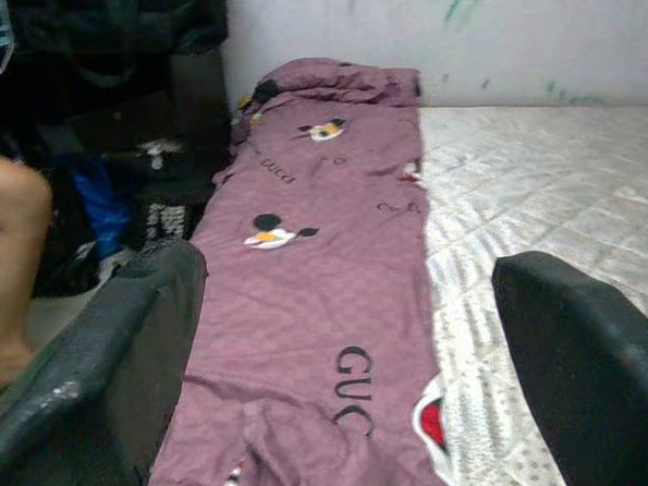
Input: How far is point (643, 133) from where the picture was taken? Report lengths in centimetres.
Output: Its depth is about 117.6 cm.
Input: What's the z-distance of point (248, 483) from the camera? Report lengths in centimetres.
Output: Its depth is about 39.4 cm.
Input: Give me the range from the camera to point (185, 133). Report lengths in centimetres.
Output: Its depth is about 114.5 cm.
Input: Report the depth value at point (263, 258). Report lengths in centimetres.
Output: Approximately 74.8 cm.
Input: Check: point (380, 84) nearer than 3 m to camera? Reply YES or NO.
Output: YES
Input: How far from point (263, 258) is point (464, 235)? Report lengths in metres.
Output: About 0.366 m.
